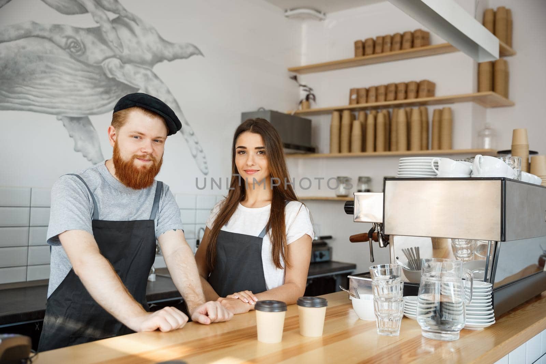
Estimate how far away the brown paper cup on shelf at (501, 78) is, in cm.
398.8
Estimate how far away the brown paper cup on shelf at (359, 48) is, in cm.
454.7
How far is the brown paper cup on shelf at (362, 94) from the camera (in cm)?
451.6
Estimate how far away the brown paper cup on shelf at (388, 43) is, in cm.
437.1
